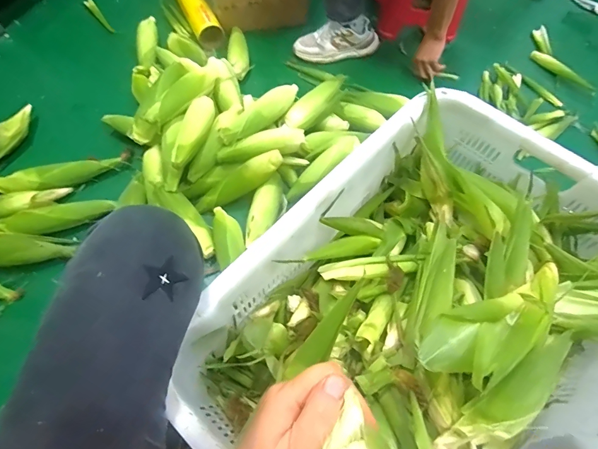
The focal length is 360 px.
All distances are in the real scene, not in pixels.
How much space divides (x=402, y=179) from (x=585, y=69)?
100.9 centimetres

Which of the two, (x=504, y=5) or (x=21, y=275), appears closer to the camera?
(x=21, y=275)

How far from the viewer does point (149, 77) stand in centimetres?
107.3

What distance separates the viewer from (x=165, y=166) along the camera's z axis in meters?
0.87

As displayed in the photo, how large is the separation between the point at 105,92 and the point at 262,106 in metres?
0.61

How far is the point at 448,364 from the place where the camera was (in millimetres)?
446

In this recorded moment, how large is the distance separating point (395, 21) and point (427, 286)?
39.12 inches

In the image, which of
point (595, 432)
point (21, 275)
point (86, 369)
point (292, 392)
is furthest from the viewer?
point (21, 275)

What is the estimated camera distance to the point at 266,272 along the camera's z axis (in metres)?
0.54

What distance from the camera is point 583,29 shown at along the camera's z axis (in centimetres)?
132.7

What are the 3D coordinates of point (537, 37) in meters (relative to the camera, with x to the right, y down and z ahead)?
(0.831, -0.651, 1.277)

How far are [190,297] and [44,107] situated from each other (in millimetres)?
1047

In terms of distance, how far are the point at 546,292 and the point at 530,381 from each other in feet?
0.41

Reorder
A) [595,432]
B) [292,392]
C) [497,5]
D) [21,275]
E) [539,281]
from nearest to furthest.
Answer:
1. [292,392]
2. [595,432]
3. [539,281]
4. [21,275]
5. [497,5]

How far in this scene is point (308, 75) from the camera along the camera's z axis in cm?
118.2

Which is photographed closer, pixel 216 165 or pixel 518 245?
pixel 518 245

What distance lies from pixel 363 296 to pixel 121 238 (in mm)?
370

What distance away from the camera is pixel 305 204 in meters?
0.54

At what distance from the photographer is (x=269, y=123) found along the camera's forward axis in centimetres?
94.3

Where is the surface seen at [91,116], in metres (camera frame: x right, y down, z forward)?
(-0.640, -0.332, 1.124)

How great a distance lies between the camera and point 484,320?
1.605 ft

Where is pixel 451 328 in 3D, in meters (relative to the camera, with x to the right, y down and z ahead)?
(0.196, 0.134, 0.468)
